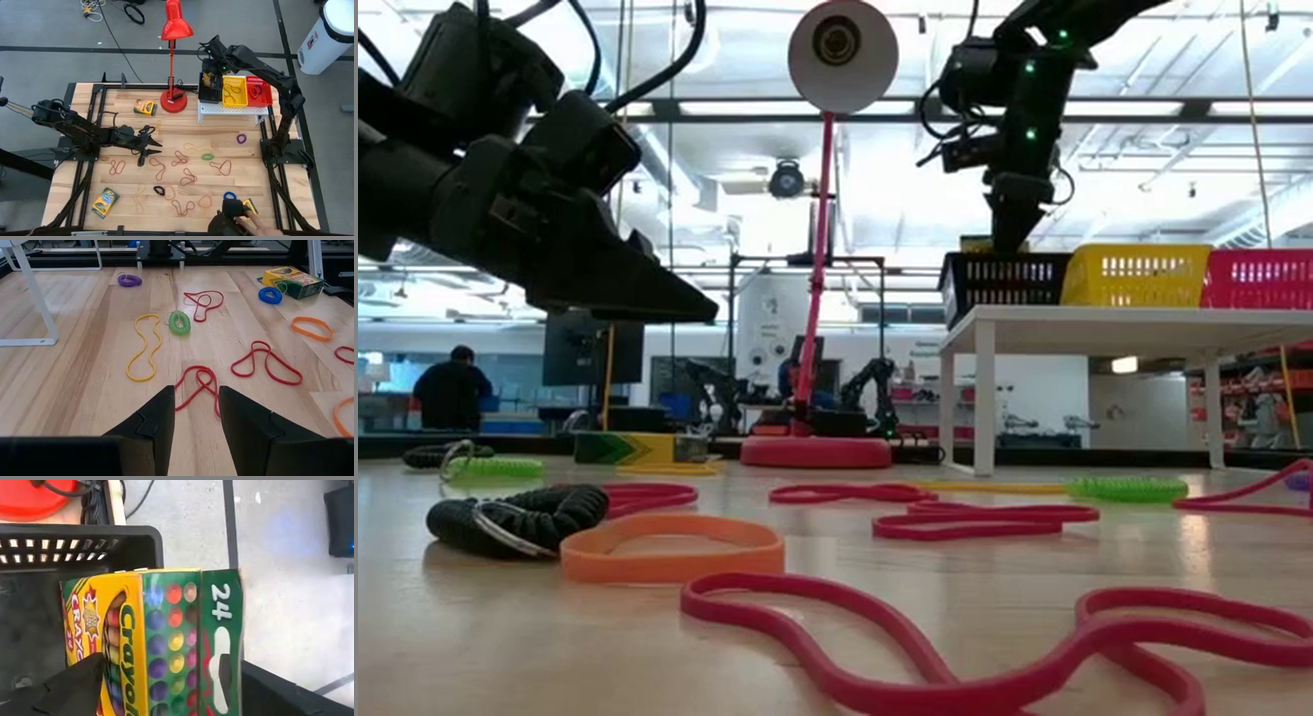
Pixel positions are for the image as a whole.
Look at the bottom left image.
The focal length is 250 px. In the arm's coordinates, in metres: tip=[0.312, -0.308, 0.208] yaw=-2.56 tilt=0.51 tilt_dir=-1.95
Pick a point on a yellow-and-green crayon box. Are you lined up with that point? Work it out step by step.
Yellow-and-green crayon box: pixel (160, 661)
Where the gripper would land: (166, 661)
Offset right in the image: about -0.014 m
Offset up in the image: about 0.007 m
Image right, in the arm's axes = (cos(yaw), sin(yaw)) = (cos(-2.56), sin(-2.56)) = (-0.836, -0.549)
Image up, in the arm's axes = (-sin(yaw), cos(yaw)) = (0.549, -0.836)
Move = offset right * image right + offset up * image up = -0.014 * (-0.836, -0.549) + 0.007 * (0.549, -0.836) = (0.016, 0.002) m
Goal = tip + move = (0.312, -0.308) + (0.016, 0.002) = (0.328, -0.306) m
Distance to move = sqrt(0.016^2 + 0.002^2) = 0.016 m
Lined up (within 0.02 m)? 0.016 < 0.02, so yes
